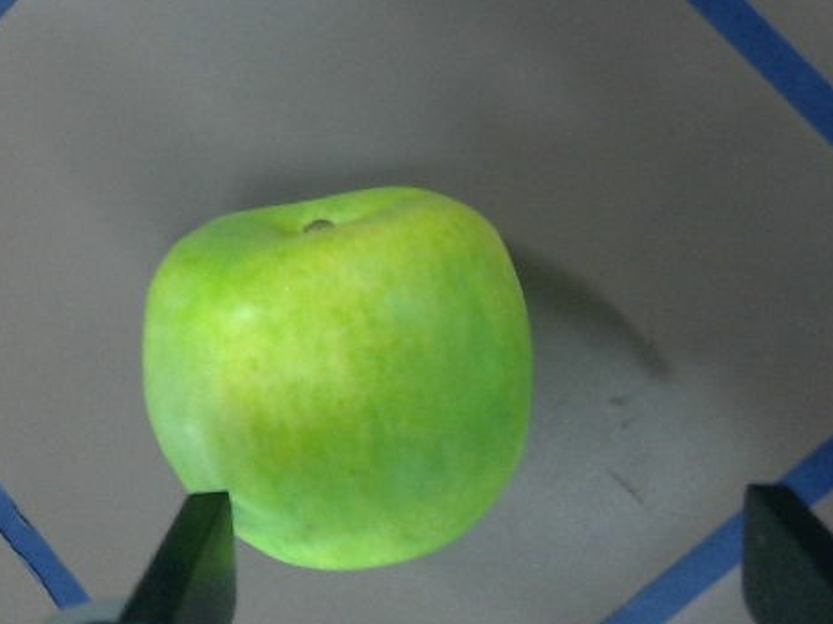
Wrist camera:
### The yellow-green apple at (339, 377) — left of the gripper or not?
yep

